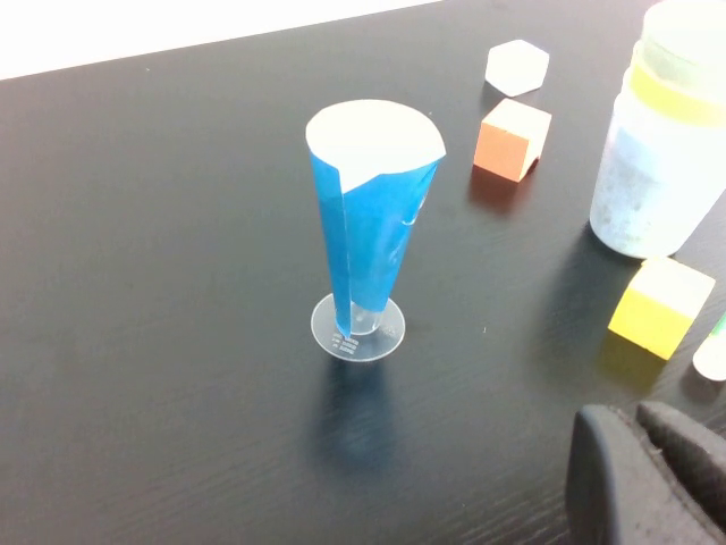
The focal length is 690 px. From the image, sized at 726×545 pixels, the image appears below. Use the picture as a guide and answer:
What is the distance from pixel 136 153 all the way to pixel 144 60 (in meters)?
0.14

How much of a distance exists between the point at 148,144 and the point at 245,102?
0.09m

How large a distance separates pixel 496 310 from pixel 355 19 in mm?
380

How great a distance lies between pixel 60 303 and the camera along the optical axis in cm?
39.4

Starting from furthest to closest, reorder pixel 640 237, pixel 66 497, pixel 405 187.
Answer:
1. pixel 640 237
2. pixel 66 497
3. pixel 405 187

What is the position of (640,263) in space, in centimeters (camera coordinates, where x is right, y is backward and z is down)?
(17.6, -44.4, -1.0)

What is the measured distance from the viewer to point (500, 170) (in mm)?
501

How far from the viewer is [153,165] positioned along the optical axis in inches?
19.29

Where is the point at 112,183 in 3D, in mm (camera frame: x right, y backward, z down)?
(-172, -473, -66)

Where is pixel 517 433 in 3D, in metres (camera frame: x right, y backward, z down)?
(0.077, -0.350, 0.078)

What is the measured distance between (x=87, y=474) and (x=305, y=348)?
0.405 feet

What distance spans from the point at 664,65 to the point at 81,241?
0.35 m

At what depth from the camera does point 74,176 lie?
476mm

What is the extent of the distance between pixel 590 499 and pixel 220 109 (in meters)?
0.49

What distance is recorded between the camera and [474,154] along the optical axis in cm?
52.0

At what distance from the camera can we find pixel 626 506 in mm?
80

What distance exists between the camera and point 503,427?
0.35 m

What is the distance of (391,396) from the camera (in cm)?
36.2

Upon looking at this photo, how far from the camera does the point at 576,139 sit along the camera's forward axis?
54.3 centimetres

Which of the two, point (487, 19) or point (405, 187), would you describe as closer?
point (405, 187)

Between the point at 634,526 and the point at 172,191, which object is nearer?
the point at 634,526

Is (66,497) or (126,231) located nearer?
(66,497)

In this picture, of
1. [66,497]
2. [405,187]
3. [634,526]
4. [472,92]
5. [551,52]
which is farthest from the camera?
[551,52]
